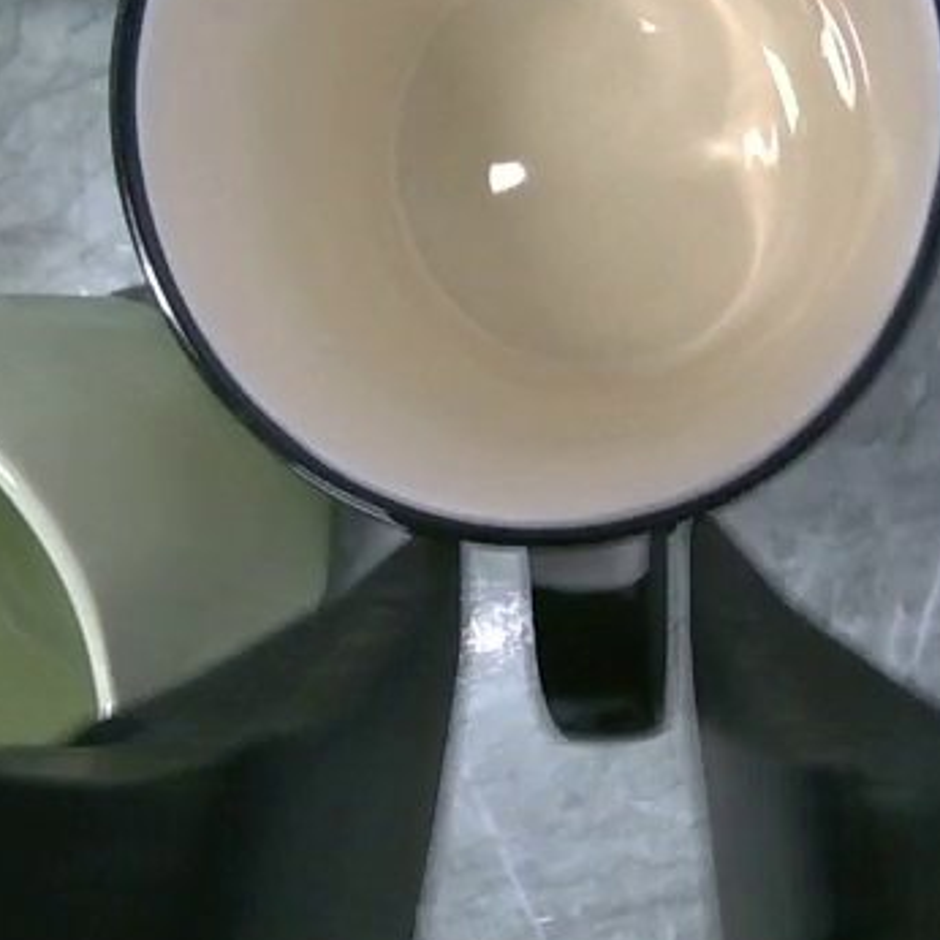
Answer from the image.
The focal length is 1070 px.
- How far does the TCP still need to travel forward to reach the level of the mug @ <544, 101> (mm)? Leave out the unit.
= 80
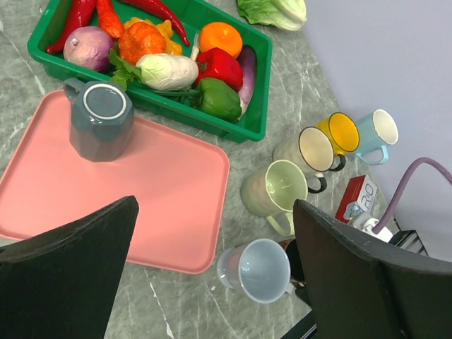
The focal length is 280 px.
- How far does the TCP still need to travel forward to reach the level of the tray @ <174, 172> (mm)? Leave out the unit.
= 209
